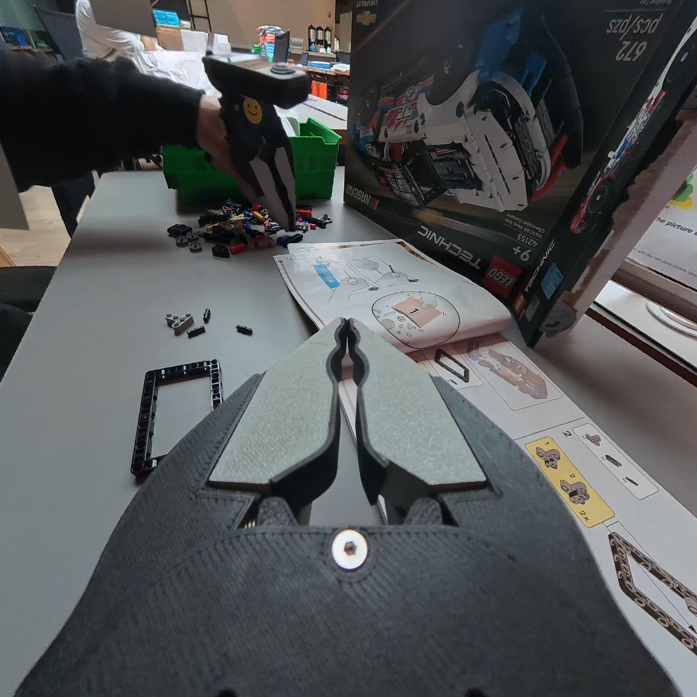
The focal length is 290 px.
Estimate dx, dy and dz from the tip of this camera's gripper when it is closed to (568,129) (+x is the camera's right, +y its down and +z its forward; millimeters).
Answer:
(193, -177, 102)

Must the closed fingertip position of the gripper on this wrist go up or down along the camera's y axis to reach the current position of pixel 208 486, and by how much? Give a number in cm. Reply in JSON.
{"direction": "down", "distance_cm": 4.4}

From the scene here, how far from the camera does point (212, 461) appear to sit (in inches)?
2.70

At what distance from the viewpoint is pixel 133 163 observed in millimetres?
631

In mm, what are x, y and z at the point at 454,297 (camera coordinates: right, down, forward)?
(111, -54, 306)

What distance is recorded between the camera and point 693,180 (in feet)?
0.913

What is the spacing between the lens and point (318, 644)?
0.040 meters

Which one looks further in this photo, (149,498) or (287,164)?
(287,164)

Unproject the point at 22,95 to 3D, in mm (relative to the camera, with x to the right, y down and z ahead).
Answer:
(-345, -268, 310)

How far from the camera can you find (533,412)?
0.242m

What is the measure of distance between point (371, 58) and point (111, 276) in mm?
445

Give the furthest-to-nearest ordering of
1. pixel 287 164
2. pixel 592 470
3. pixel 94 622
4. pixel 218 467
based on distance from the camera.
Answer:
pixel 287 164, pixel 592 470, pixel 218 467, pixel 94 622

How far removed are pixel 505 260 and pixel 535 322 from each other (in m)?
0.088

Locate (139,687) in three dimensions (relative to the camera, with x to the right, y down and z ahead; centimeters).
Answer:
(-2.6, 4.3, 3.7)

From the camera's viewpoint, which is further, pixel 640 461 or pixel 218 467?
pixel 640 461

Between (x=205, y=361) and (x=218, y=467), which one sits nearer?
(x=218, y=467)

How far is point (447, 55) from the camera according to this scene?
31.9 centimetres

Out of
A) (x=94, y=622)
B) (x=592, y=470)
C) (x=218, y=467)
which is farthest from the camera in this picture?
(x=592, y=470)

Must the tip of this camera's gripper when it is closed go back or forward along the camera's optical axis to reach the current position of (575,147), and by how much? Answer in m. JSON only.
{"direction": "forward", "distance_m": 0.102}

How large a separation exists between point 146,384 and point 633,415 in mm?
408

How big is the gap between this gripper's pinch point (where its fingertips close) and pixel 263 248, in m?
0.320

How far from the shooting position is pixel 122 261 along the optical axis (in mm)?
367

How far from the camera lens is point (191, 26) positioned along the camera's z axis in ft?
16.384

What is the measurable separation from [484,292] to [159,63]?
0.648 metres

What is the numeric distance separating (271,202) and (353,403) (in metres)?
0.311

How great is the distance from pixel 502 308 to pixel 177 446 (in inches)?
12.19

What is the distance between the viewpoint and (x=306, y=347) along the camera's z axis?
110 mm
